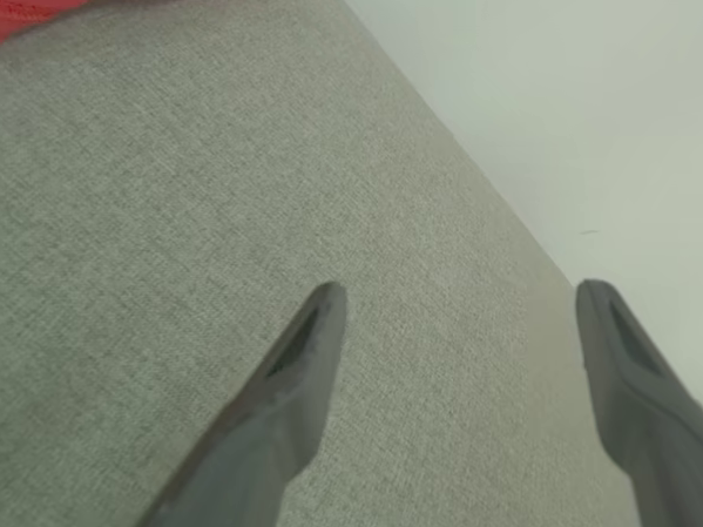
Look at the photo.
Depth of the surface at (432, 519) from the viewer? 22.2 cm
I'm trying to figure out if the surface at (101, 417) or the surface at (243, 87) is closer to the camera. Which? the surface at (101, 417)
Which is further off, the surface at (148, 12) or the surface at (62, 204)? the surface at (148, 12)
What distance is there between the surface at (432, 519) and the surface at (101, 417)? 12.8 cm
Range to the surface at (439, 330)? 28.2 cm
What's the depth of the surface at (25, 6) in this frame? 19.0 cm
